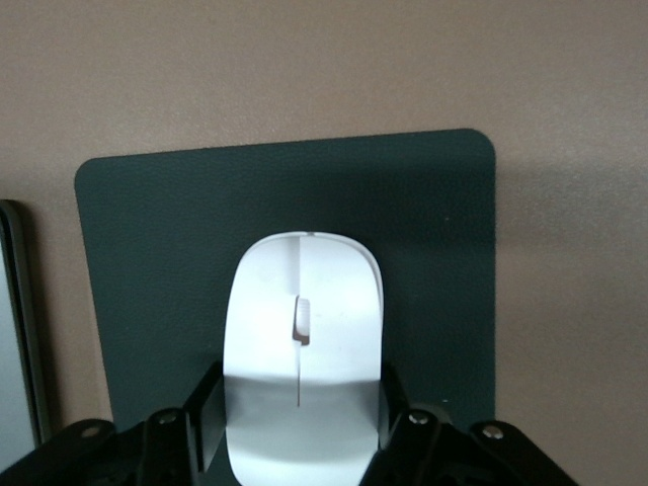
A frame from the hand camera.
Give the pixel coordinates of the white mouse.

column 302, row 355

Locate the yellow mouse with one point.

Not in frame.

What is the distance between the camera and pixel column 444, row 94? Roughly is fine. Don't use digits.

Fourteen centimetres.

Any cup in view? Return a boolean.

False

